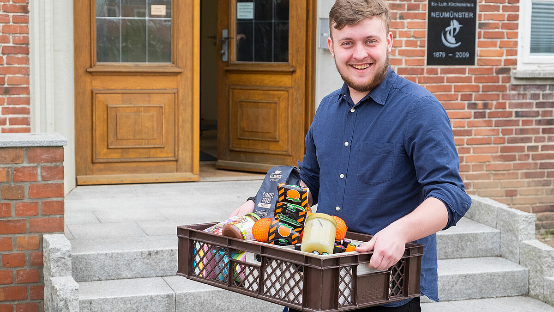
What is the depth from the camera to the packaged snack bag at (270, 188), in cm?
236.1
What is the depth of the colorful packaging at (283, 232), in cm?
204.1
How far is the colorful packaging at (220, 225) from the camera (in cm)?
220.1
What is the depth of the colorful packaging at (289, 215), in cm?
216.8
